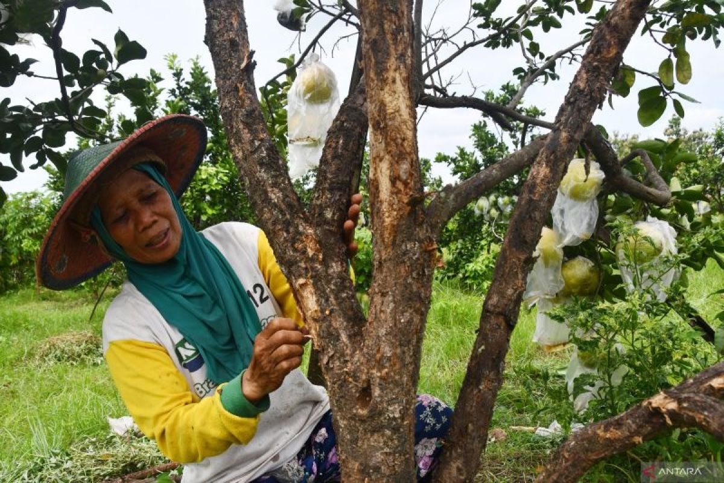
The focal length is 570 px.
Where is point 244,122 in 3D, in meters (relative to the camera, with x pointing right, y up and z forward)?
(-0.27, 0.28, 1.33)

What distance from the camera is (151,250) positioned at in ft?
5.08

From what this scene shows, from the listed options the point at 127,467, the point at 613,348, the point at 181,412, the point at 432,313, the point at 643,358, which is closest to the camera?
the point at 181,412

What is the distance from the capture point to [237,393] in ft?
4.09

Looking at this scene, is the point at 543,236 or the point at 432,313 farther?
the point at 432,313

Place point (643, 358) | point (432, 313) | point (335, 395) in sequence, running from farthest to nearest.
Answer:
point (432, 313) → point (643, 358) → point (335, 395)

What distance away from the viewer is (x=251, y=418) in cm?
127

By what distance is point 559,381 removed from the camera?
110 inches

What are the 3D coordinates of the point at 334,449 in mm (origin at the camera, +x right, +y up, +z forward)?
(-84, -636, 1751)

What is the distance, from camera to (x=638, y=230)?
158 cm

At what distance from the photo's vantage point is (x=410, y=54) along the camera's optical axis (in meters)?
1.15

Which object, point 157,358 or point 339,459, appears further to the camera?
point 157,358

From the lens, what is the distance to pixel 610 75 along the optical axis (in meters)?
1.36

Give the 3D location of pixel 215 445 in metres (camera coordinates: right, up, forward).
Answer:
(-0.34, -0.47, 1.33)

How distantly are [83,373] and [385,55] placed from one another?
13.6ft

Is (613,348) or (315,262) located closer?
(315,262)

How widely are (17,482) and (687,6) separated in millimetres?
3145

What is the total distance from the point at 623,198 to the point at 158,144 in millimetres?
1519

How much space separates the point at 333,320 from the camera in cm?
117

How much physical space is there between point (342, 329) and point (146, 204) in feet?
2.31

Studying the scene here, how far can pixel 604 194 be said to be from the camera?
186 cm

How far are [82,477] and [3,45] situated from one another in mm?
1771

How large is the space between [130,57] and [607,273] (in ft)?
5.75
